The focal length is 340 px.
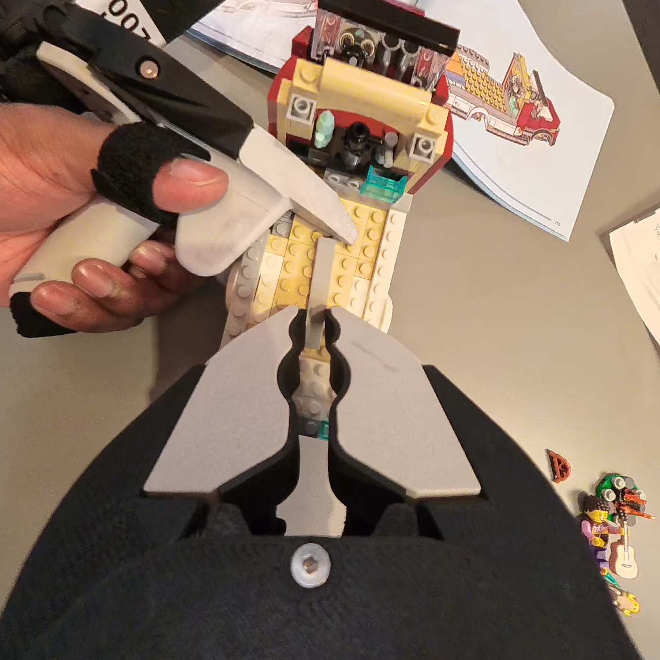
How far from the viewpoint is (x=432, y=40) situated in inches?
4.47

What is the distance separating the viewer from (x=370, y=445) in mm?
73

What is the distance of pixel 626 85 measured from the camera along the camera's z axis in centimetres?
28.5

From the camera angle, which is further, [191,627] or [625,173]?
[625,173]

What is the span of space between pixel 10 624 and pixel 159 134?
13.0cm

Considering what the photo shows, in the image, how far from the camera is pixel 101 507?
0.059 meters

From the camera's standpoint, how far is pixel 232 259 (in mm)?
132

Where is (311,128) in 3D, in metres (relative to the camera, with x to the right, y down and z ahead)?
(-0.007, -0.072, 0.120)

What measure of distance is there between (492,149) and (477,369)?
0.504ft

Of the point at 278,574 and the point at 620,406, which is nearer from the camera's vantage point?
the point at 278,574

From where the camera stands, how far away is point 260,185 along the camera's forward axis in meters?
0.128

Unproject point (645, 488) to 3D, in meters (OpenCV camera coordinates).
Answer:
(0.223, 0.113, 0.248)

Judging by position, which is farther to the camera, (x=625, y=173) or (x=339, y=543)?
(x=625, y=173)

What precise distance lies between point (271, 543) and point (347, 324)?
7.2 cm

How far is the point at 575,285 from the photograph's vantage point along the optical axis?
0.256 m

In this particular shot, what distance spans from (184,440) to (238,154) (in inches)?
3.95

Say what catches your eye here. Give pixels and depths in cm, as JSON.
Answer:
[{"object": "grey strip", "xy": [321, 273], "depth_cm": 14.2}, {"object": "brick truck", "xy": [351, 190], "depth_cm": 14.0}]

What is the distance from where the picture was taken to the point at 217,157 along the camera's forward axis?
128mm
